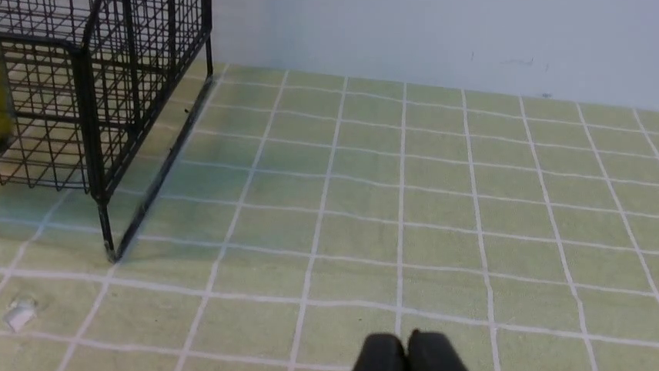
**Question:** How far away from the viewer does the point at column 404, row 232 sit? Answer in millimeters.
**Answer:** I'd estimate 398 mm.

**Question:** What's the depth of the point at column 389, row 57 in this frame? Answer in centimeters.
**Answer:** The camera is 55.8 cm from the point at column 389, row 57.

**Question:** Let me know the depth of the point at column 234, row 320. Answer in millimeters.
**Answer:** The camera is 331 mm from the point at column 234, row 320.

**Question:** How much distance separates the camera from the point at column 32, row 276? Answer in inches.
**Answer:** Maybe 13.7 in.

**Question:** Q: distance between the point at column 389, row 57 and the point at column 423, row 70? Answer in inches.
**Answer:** Straight line: 1.2 in.

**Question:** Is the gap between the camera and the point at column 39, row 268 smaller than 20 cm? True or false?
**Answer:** False

